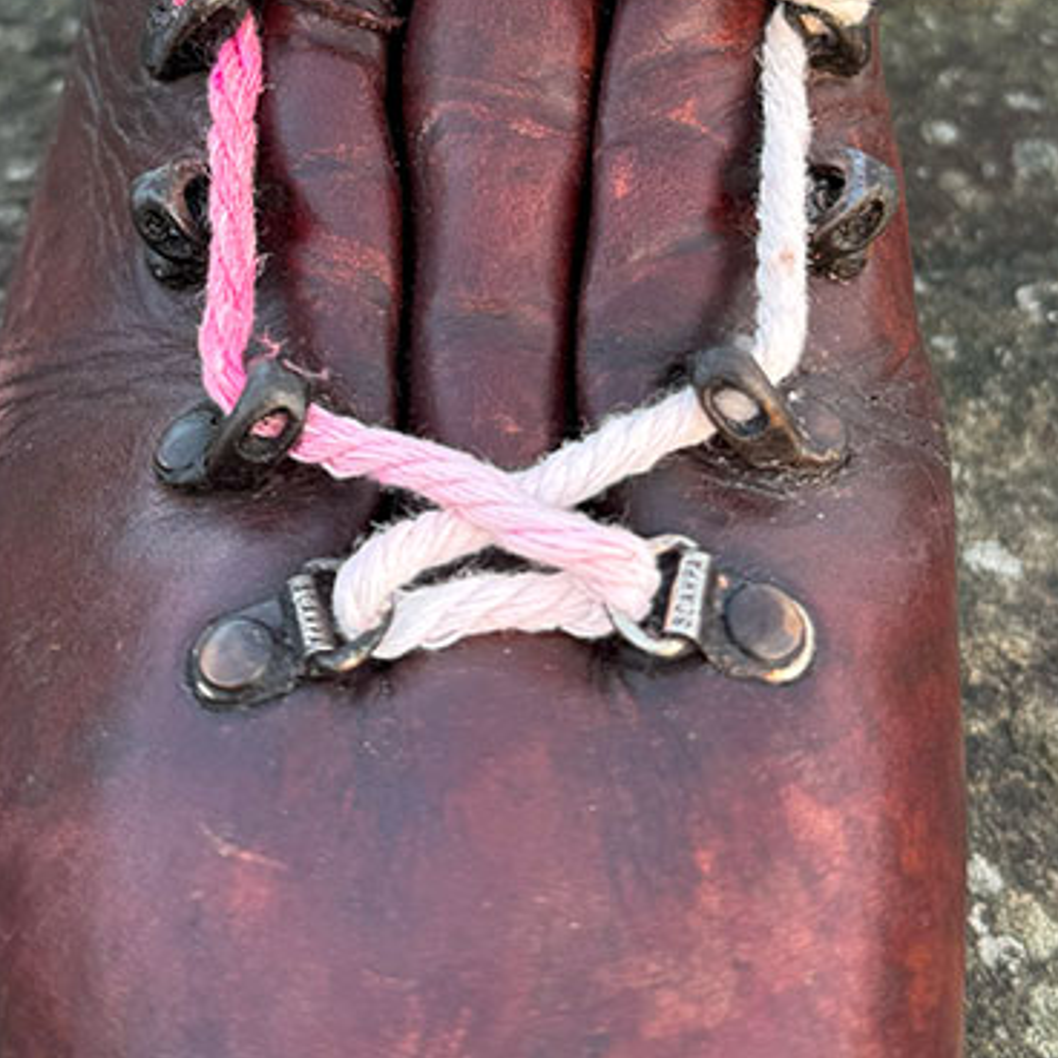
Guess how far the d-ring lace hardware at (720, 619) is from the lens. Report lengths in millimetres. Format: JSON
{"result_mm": 364}
